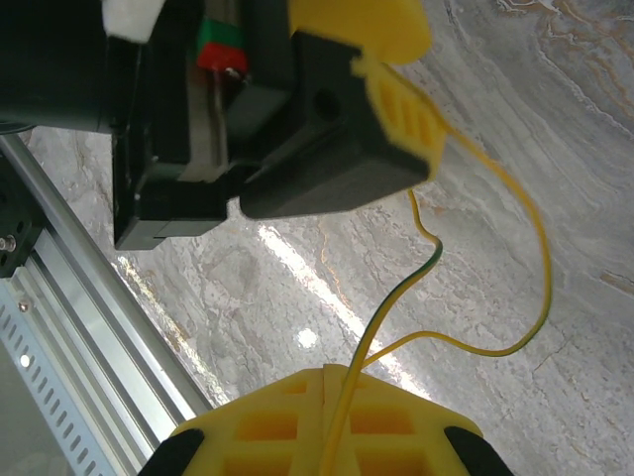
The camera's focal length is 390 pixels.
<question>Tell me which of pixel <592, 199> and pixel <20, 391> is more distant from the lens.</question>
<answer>pixel <20, 391></answer>
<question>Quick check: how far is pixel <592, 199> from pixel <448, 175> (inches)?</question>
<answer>2.1 inches</answer>
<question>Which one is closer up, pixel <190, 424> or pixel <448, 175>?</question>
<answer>pixel <190, 424></answer>
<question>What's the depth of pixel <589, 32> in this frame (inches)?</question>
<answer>5.7 inches</answer>
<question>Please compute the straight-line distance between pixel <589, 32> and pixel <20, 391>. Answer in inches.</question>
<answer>17.5 inches</answer>
